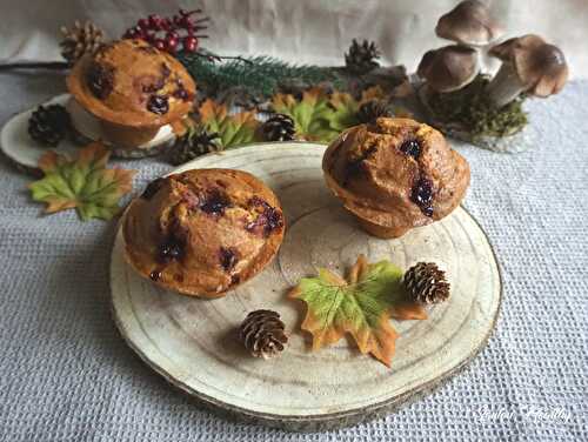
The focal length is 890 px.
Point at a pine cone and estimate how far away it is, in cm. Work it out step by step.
Position in the image: (193, 146)
Edge pixels: (168, 156), (218, 135)
Size in the image = √((218 - 168)² + (156 - 135)²) = 54 px
True size ≈ 3.4 cm
Distance = focal length · true size / size in the image = 890 · 3.4 / 54 = 56.0 cm
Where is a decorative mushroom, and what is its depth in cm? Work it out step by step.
Position in the image: (527, 69)
Edge pixels: (488, 85), (563, 57)
Size in the image = √((563 - 488)² + (85 - 57)²) = 80 px
True size ≈ 5.2 cm
Distance = focal length · true size / size in the image = 890 · 5.2 / 80 = 57.9 cm
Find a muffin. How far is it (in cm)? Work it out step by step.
Position in the image: (202, 230)
Edge pixels: (125, 242), (282, 219)
Size in the image = √((282 - 125)² + (242 - 219)²) = 159 px
True size ≈ 8.5 cm
Distance = focal length · true size / size in the image = 890 · 8.5 / 159 = 47.6 cm
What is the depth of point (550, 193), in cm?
60.5
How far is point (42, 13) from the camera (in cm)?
69.2
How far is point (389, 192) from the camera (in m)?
0.49
